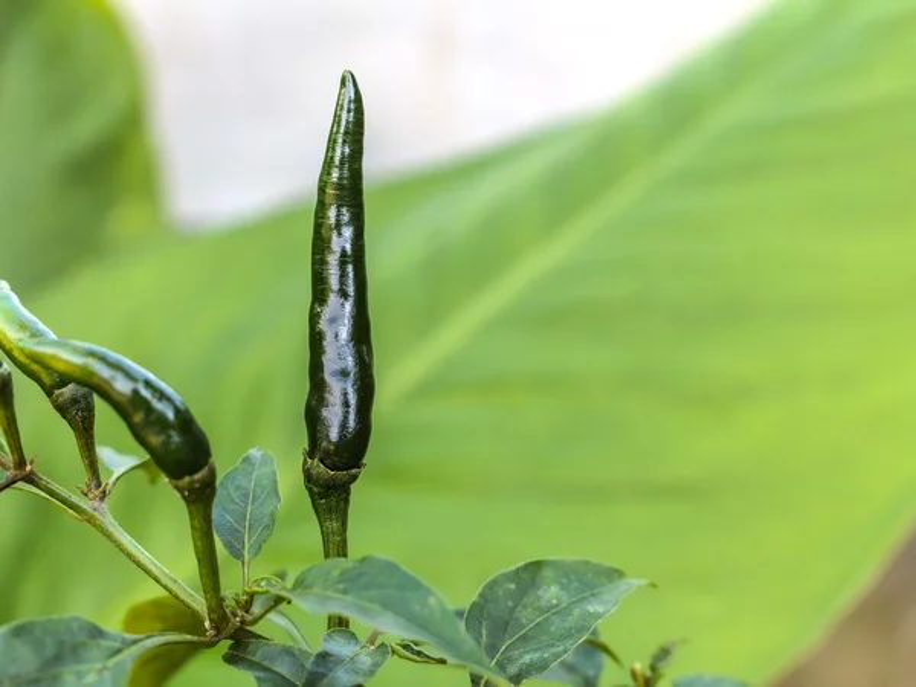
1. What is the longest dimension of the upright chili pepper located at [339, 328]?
7.5 cm
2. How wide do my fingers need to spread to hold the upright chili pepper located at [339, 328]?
0.7 cm
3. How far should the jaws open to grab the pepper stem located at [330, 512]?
0.5 cm
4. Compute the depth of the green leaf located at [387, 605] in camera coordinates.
14.9 cm
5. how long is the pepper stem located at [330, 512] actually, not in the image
2.3 cm
